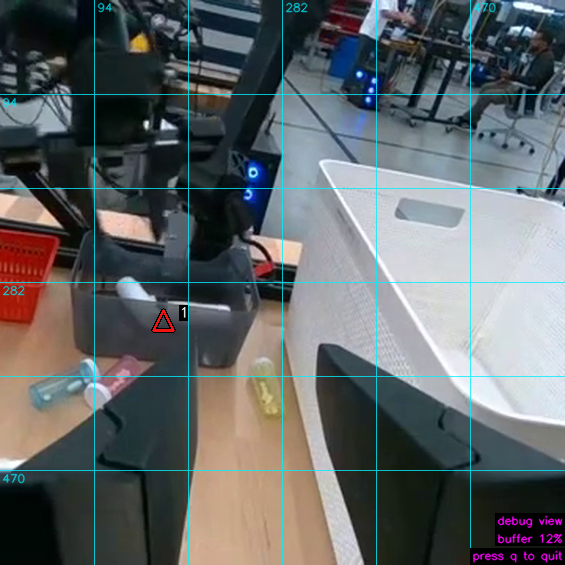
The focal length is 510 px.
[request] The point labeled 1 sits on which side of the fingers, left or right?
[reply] left
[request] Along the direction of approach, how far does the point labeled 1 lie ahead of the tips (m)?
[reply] 0.357
